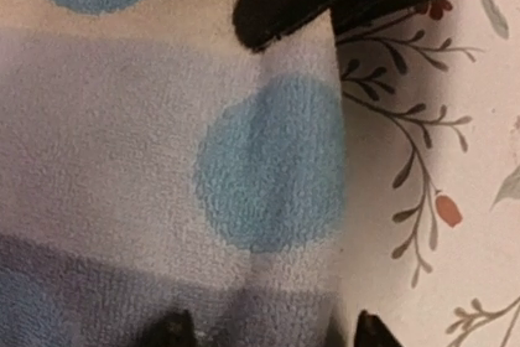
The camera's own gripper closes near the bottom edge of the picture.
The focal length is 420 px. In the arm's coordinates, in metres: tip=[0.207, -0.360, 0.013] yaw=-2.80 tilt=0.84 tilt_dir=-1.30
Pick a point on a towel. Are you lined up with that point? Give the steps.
Towel: at (99, 169)
Going straight down, the gripper lands at: (275, 333)
Error right in the picture ≈ -0.047 m
Error up in the picture ≈ 0.040 m
Picture right, in the arm's axes = (cos(yaw), sin(yaw)) = (cos(-2.80), sin(-2.80)) = (-0.942, -0.335)
Picture up, in the arm's axes = (-sin(yaw), cos(yaw)) = (0.335, -0.942)
Move = error right · picture right + error up · picture up = -0.047 · (-0.942, -0.335) + 0.040 · (0.335, -0.942) = (0.058, -0.022) m
New position = tip + move = (0.207, -0.360) + (0.058, -0.022) = (0.265, -0.382) m
Length of the move = √(0.058² + (-0.022)²) = 0.062 m
Lined up (within 0.02 m)? 0.062 ≥ 0.02, so no
